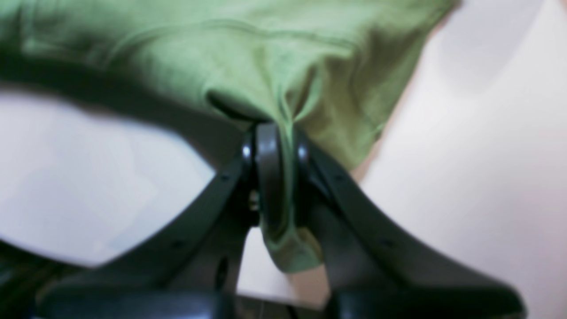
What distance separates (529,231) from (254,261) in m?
0.298

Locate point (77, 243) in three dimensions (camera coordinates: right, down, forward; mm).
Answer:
(-132, 53, 154)

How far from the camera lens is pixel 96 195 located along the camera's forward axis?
6.19 inches

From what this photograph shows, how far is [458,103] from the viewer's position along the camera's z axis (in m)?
0.227

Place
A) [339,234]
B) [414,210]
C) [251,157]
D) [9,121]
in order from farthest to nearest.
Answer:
[414,210], [9,121], [251,157], [339,234]

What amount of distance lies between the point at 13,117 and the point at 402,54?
270 mm

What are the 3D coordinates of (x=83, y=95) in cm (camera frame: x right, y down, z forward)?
(-12.8, -4.1, 15.3)

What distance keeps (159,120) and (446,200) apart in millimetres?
251

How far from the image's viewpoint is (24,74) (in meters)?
0.144

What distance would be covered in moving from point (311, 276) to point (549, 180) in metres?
0.291

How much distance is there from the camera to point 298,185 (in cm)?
9.8

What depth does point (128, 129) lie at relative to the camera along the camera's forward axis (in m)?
0.159

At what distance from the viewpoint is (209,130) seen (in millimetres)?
167

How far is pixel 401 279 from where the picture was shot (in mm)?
47

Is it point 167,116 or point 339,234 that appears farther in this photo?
point 167,116

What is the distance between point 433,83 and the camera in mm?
220

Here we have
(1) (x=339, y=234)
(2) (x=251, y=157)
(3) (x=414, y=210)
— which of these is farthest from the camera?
(3) (x=414, y=210)

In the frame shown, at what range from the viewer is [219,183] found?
0.267 ft

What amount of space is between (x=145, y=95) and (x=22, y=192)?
95 millimetres

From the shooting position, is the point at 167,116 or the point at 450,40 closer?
the point at 167,116

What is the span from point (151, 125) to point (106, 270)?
0.133 metres

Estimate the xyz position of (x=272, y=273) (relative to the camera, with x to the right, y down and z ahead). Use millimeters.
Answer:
(-9, 86, 184)

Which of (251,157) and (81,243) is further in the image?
(81,243)
